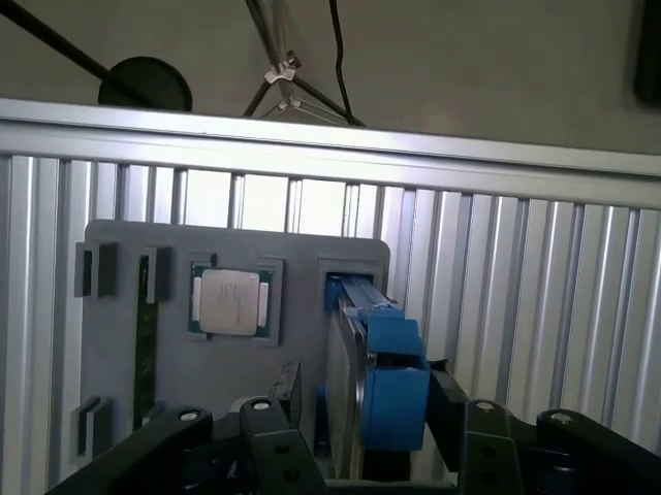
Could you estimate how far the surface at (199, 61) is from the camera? 42.8 in.
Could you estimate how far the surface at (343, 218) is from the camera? 11.2 in.
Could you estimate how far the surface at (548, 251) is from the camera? 11.3 in.
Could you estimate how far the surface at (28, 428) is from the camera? 11.4 in.
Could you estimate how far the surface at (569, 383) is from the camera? 11.5 in.
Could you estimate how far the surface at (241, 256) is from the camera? 10.8 in.
